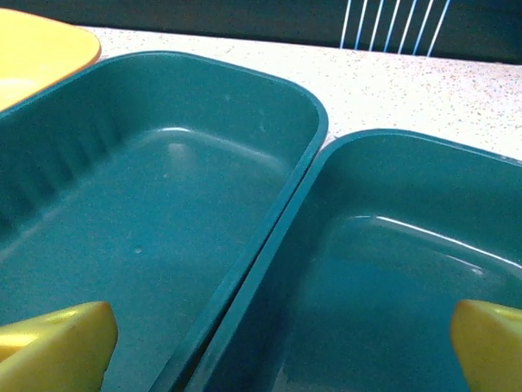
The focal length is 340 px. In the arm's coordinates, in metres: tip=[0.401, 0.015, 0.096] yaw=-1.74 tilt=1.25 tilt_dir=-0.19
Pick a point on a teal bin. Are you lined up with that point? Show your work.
Teal bin: at (152, 170)
Where the gripper would land if it went straight down: below the picture
Gap right in the picture ≈ -0.089 m
Gap up in the picture ≈ 0.144 m
Picture right, in the arm's axes = (cos(yaw), sin(yaw)) = (cos(-1.74), sin(-1.74)) = (-0.168, -0.986)
Picture up, in the arm's axes = (-sin(yaw), cos(yaw)) = (0.986, -0.168)
Move = gap right × picture right + gap up × picture up = -0.089 × (-0.168, -0.986) + 0.144 × (0.986, -0.168) = (0.157, 0.064) m
New position = tip + move = (0.401, 0.015) + (0.157, 0.064) = (0.558, 0.079) m
Length of the move = √(0.157² + 0.064²) = 0.170 m
Lined up (within 0.02 m)? 0.170 ≥ 0.02, so no
